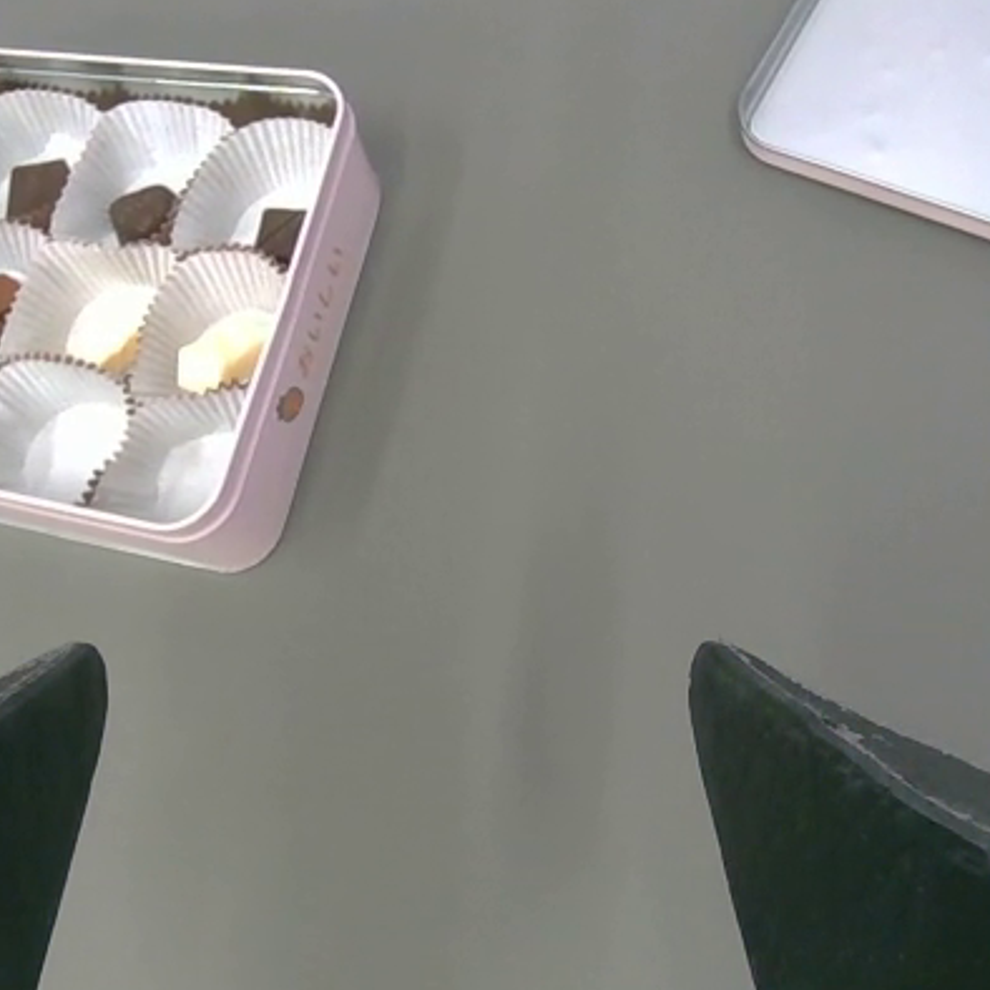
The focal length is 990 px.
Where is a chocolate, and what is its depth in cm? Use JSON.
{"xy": [136, 214], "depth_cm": 40.1}
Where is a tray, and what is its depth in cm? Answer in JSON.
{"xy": [237, 528], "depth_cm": 33.9}
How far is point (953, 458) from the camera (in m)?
0.33
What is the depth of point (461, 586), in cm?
34.8
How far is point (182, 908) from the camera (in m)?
0.34
